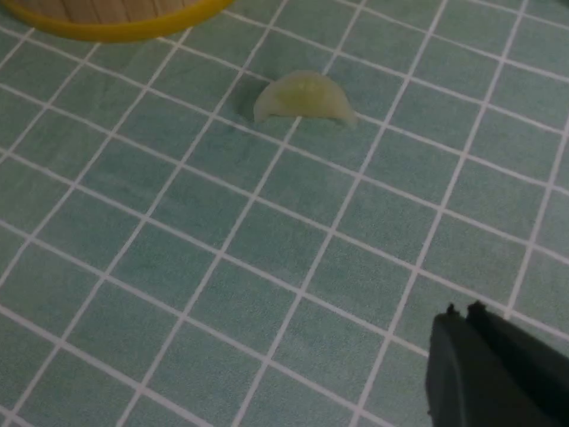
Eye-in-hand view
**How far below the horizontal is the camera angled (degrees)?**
63

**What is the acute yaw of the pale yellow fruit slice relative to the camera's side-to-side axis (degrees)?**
4

